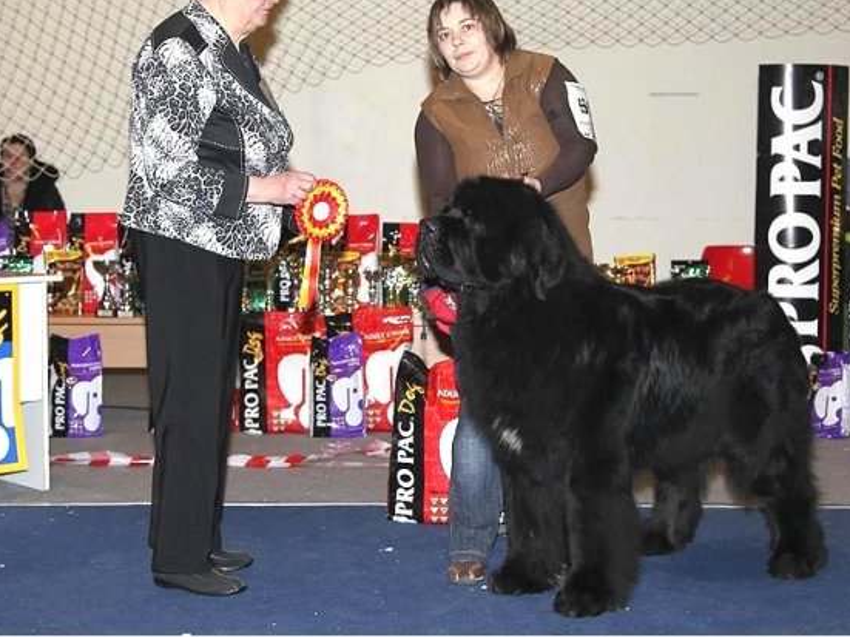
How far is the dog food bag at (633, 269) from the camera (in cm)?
615.2
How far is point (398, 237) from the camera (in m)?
6.648
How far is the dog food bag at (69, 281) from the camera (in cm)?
665.6
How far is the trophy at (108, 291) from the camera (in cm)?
661.3
